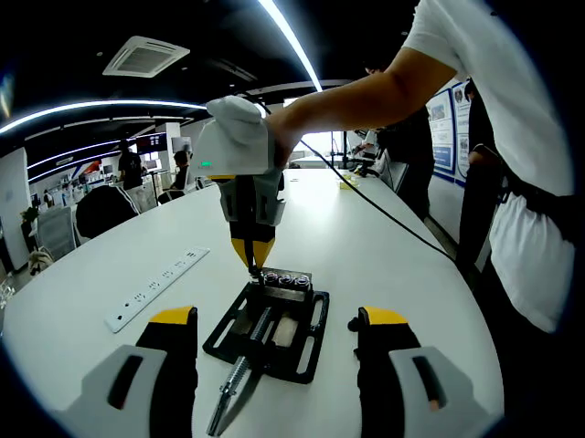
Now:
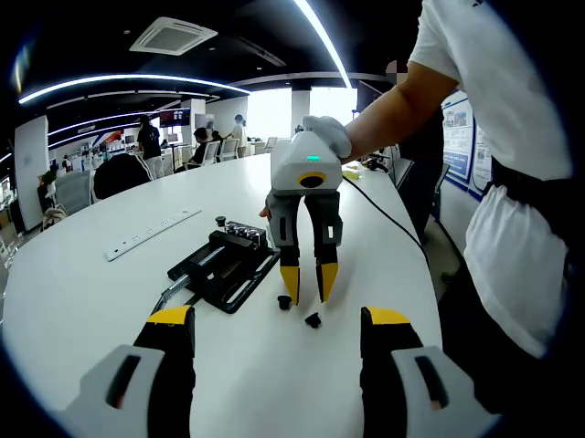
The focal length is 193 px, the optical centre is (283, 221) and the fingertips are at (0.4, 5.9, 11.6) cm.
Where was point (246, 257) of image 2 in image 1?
[300, 314]
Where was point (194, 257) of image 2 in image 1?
[232, 323]
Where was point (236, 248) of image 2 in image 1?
[286, 304]
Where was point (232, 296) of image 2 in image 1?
[300, 362]
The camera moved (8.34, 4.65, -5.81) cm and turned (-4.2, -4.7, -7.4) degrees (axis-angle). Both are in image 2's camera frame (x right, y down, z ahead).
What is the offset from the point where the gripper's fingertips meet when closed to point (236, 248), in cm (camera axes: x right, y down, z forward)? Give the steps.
Same point in image 1: (286, 304)
Lens distortion: small
Corrected for the turn = (286, 304) rotated by (4.2, 4.7, 7.4) degrees = (292, 289)
Disparity in x = 292 − 236 = 56 px
Pixels from centre = 292 − 283 = 9 px
Depth = (focal length × move right − pixels from centre × move ahead) / disparity = (193 × 8.34 − 9 × (-5.81)) / 56 = (1609.62 − (-52.29)) / 56 = 1661.91 / 56 = 29.7 cm
Right of the camera ≈ -7.5 cm
Down from the camera ≈ 4.4 cm
From the fingertips = (right, down, depth) − fingertips = (-7.5, 4.4, 29.7) − (0.4, 5.9, 11.6) = (-7.9, -1.5, 18.1) cm
Between the fingers? no
